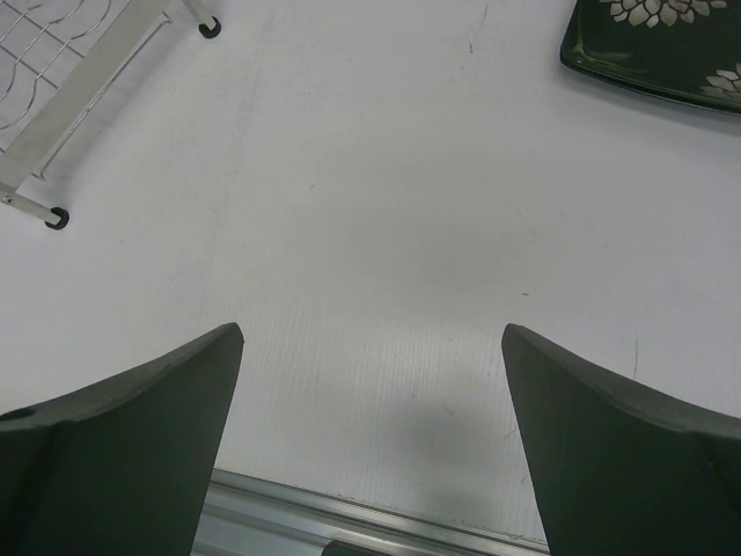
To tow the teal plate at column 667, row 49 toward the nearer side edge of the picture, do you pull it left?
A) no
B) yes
A) no
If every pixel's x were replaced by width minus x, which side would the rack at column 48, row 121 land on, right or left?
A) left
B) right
B) right
